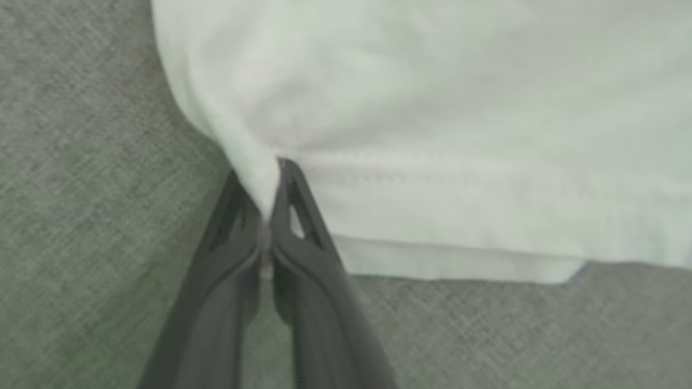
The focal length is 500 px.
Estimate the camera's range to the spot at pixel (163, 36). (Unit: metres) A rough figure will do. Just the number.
0.08
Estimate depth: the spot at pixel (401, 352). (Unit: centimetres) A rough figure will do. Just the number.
11
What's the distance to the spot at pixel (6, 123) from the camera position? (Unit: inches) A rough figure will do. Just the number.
3
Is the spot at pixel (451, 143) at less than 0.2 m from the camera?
yes
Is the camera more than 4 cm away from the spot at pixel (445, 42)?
yes
